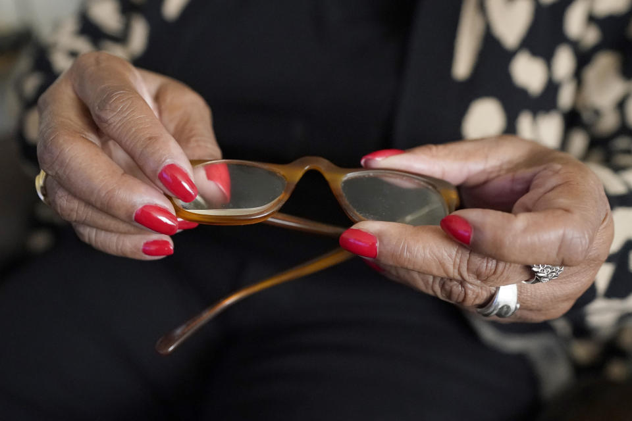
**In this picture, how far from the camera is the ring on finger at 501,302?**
about 31.4 cm

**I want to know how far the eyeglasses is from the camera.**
about 32.4 cm

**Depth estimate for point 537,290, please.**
about 31.4 cm

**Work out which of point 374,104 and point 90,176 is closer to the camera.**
point 90,176

